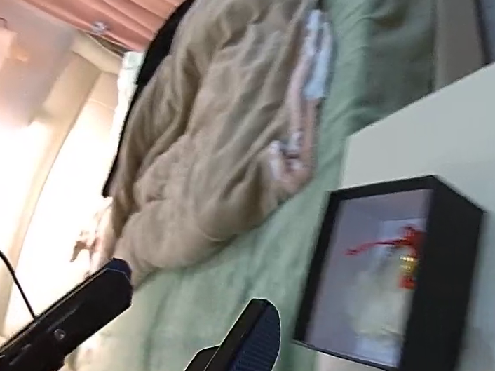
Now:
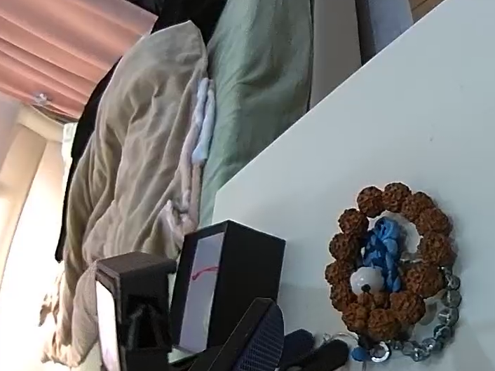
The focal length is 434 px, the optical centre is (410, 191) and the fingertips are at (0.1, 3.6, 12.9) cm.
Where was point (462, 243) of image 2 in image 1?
out of view
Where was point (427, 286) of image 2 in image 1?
out of view
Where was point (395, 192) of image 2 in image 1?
out of view
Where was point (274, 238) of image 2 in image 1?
[474, 207]
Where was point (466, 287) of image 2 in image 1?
out of view
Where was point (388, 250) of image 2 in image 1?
out of view
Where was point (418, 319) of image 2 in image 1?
out of view
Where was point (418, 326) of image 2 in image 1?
out of view
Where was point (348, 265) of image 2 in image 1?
out of view
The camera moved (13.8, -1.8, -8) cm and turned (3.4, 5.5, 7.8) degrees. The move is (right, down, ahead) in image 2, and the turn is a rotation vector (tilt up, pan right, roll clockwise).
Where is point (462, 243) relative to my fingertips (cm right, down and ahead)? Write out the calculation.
Match in image 1: out of view, so can't triangulate
Depth by eye ≈ 23.7 cm
Right of the camera = (x − centre x) × depth / focal length = (462 − 410) × 23.7 / 434 = 2.8 cm
Down from the camera = (y − centre y) × depth / focal length = (243 − 191) × 23.7 / 434 = 2.8 cm
Offset = (right, down, depth) − fingertips = (2.8, 2.8, 23.7) − (0.1, 3.6, 12.9) = (2.7, -0.8, 10.8) cm
Between the fingers? no
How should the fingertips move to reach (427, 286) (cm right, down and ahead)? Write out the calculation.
Match in image 1: out of view, so can't triangulate
Depth by eye ≈ 21.9 cm
Right of the camera = (x − centre x) × depth / focal length = (427 − 410) × 21.9 / 434 = 0.9 cm
Down from the camera = (y − centre y) × depth / focal length = (286 − 191) × 21.9 / 434 = 4.8 cm
Offset = (right, down, depth) − fingertips = (0.9, 4.8, 21.9) − (0.1, 3.6, 12.9) = (0.8, 1.2, 9.0) cm
Between the fingers? no
